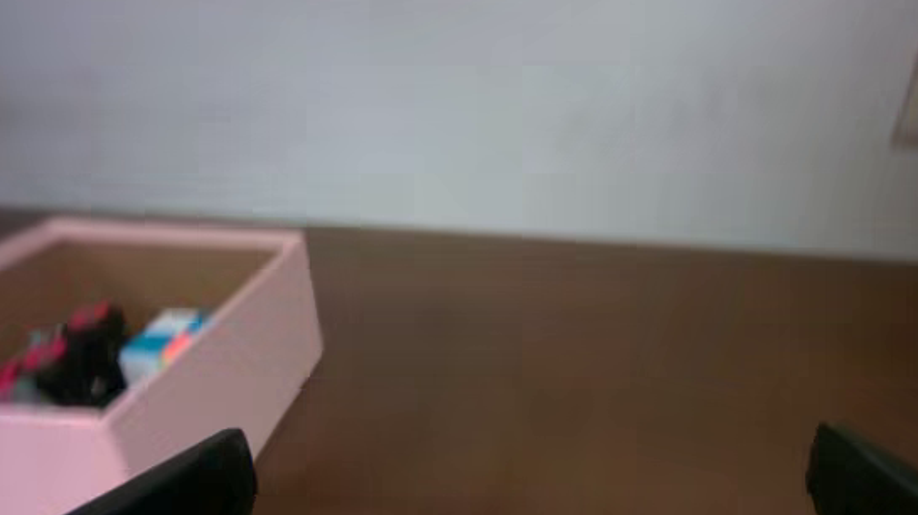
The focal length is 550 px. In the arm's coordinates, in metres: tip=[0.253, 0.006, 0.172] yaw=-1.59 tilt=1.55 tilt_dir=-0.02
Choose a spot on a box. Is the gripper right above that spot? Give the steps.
Box: at (68, 453)
Spot straight below the gripper: below the image
Gap right in the image ≈ -0.181 m
Gap up in the image ≈ 0.093 m
Image right, in the arm's axes = (cos(yaw), sin(yaw)) = (cos(-1.59), sin(-1.59)) = (-0.019, -1.000)
Image up, in the arm's axes = (-sin(yaw), cos(yaw)) = (1.000, -0.019)
Move = gap right × image right + gap up × image up = -0.181 × (-0.019, -1.000) + 0.093 × (1.000, -0.019) = (0.096, 0.179) m
Goal = tip + move = (0.253, 0.006) + (0.096, 0.179) = (0.349, 0.185) m
Distance to move = √(0.096² + 0.179²) = 0.203 m
Lined up (within 0.02 m)? 0.203 ≥ 0.02, so no
